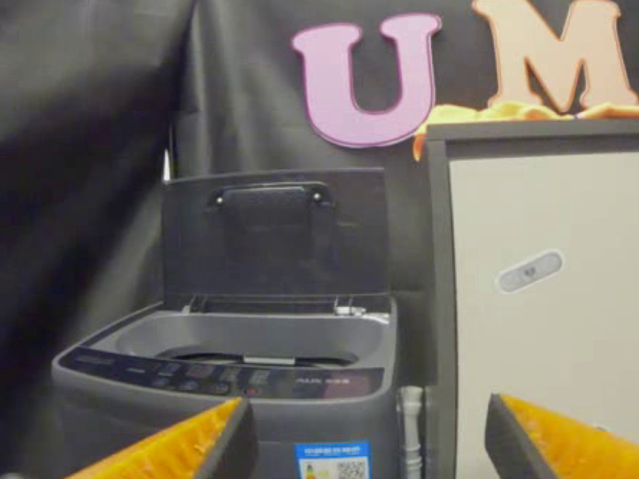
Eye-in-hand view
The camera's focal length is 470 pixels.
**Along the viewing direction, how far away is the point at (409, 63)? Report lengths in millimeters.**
Approximately 823 millimeters

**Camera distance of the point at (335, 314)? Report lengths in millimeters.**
Approximately 647 millimeters

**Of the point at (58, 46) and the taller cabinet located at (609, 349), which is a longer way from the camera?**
The point at (58, 46)

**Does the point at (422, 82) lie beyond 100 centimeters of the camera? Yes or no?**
No

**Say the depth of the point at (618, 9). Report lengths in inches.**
Approximately 29.0 inches

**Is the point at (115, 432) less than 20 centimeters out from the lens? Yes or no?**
No

